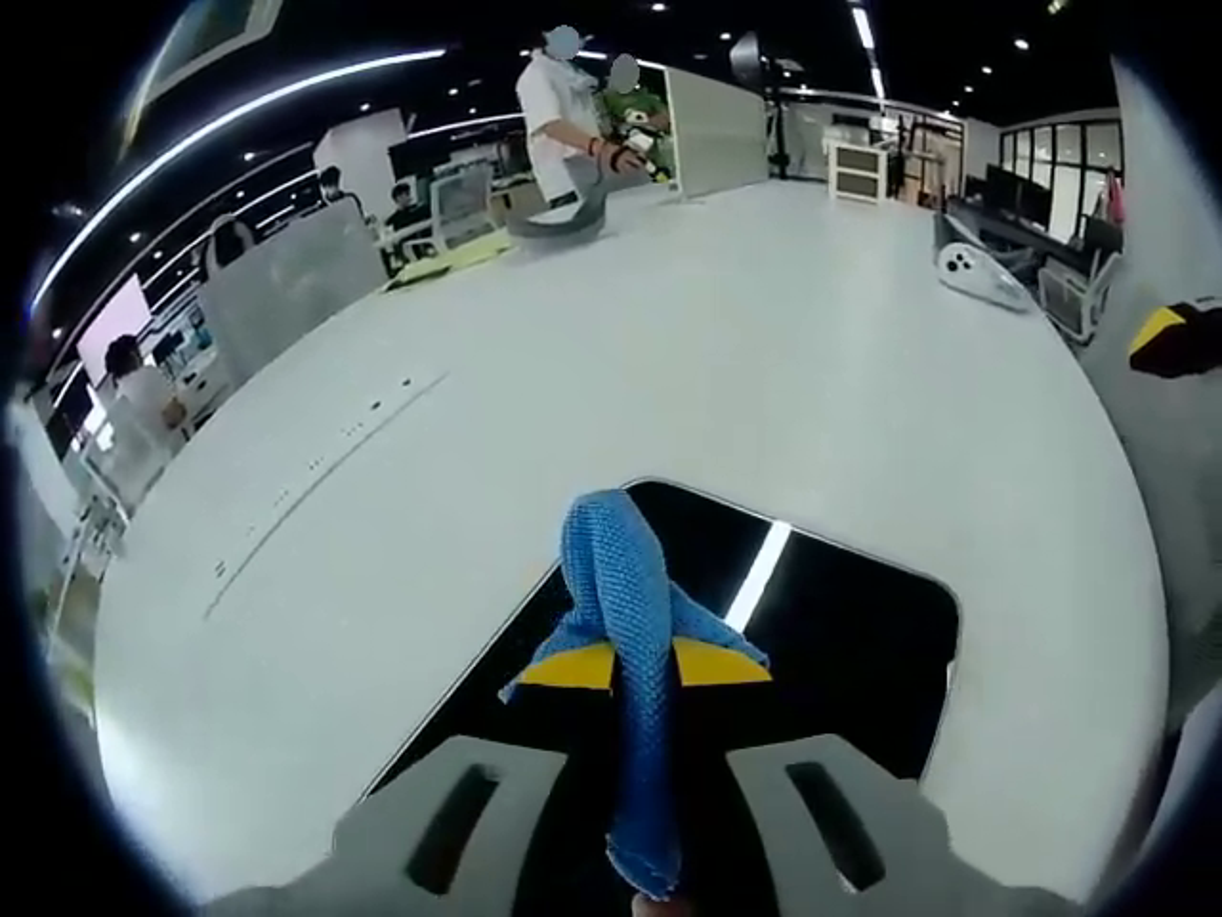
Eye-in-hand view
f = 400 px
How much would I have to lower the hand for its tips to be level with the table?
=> I'd estimate 19 millimetres.
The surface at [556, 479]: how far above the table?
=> Its height is 0 millimetres.
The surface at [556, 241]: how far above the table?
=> It's 16 millimetres up.
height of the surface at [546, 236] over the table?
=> It's 28 millimetres up.
